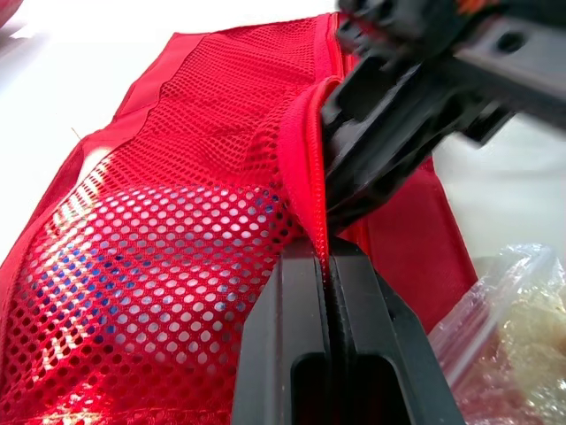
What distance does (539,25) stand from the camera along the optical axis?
0.074 meters

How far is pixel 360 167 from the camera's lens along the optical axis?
10.6 cm

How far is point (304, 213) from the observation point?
3.81 inches

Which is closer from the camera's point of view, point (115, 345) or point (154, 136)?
point (115, 345)

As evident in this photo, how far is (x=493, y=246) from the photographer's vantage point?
0.437ft

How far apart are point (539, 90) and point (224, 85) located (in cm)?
19.1

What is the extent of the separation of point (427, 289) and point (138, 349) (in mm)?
100

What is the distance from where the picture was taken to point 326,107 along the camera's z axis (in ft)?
0.367

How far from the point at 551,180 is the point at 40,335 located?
207mm

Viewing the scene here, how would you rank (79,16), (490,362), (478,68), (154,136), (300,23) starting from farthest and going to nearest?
1. (79,16)
2. (300,23)
3. (154,136)
4. (490,362)
5. (478,68)

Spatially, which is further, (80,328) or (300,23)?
(300,23)

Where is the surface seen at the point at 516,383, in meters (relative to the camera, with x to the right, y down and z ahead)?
(0.070, 0.051, 0.103)

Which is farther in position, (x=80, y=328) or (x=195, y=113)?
(x=195, y=113)

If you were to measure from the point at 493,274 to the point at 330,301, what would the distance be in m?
0.088

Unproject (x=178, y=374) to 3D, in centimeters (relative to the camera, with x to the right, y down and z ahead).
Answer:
(-2.9, 4.4, 9.4)

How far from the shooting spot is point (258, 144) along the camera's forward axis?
0.136 meters

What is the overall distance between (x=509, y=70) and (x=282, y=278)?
0.067 metres

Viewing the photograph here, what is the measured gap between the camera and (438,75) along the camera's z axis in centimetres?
9.2

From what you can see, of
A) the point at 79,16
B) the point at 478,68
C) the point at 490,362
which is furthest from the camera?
the point at 79,16

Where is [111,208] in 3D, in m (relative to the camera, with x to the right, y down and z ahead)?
(-0.064, -0.002, 0.127)

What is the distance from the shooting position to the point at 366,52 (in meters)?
0.112

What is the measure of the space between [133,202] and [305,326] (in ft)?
0.305

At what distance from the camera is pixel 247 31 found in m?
0.287
